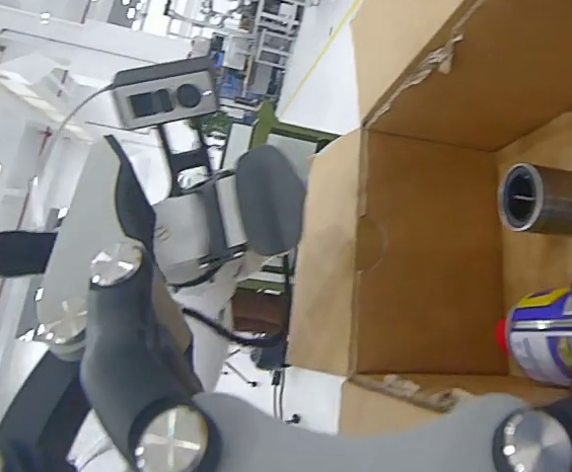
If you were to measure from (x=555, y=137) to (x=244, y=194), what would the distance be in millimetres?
298

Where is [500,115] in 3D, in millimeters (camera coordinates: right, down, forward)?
(190, -104, 407)

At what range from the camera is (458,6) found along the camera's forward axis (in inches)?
10.61

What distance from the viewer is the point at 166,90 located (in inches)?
12.65

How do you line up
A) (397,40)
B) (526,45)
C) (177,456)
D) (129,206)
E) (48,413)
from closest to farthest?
(177,456) → (48,413) → (129,206) → (526,45) → (397,40)

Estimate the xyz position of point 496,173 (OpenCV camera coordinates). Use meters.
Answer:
(0.223, -0.062, 0.500)

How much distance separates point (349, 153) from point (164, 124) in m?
0.227

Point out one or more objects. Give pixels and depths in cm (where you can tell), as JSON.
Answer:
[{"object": "can", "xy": [542, 333], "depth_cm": 31.4}, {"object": "dark tube", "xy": [547, 200]}]

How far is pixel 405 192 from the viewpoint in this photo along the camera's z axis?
49.4cm

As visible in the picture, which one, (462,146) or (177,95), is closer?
(177,95)

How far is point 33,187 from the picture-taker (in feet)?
24.545

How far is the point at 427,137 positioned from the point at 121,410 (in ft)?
1.522

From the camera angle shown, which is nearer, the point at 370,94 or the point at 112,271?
the point at 112,271

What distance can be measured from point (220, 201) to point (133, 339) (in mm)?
211

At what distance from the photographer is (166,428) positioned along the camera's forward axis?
0.221ft

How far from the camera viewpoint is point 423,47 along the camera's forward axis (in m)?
0.324

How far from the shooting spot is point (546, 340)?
311 millimetres

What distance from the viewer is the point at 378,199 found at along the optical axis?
0.488 m
